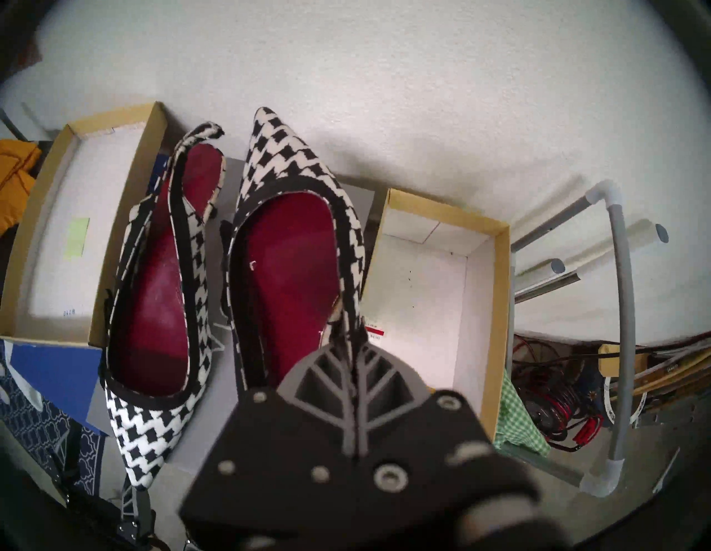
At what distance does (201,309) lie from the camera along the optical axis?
17.8 cm

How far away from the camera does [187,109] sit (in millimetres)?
288

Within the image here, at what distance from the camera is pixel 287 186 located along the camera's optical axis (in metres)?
0.127

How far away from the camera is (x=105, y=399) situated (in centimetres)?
16.8

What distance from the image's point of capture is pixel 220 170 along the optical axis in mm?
206

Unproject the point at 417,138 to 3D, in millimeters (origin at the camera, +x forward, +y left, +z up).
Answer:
(279, -70, 140)

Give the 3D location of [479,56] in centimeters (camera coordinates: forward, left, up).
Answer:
(18.4, -10.0, 16.7)

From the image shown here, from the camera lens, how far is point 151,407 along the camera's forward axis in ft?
0.486

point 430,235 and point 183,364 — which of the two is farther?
point 430,235

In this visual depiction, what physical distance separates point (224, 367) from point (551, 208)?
1.355 ft

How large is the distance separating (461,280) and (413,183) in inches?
5.77

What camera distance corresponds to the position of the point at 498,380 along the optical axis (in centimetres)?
23.6

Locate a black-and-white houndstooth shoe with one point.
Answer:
(291, 250)

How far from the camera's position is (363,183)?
1.202 feet

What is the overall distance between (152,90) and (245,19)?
16.5 cm

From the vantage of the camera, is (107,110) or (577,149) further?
(107,110)

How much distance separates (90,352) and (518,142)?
461mm

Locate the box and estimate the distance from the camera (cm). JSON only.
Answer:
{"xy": [500, 308], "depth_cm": 26.6}
